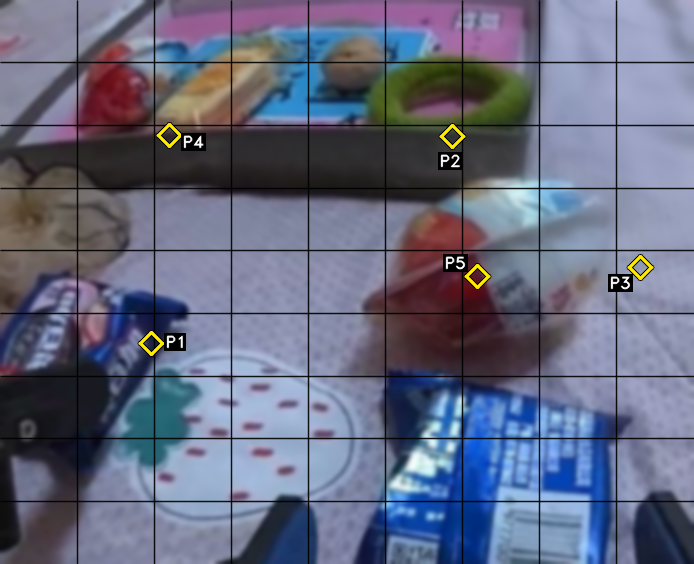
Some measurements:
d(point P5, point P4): 17.0 cm
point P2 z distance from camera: 21.9 cm
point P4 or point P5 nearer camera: Point P5
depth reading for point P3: 19.0 cm
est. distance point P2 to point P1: 13.4 cm
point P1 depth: 18.3 cm
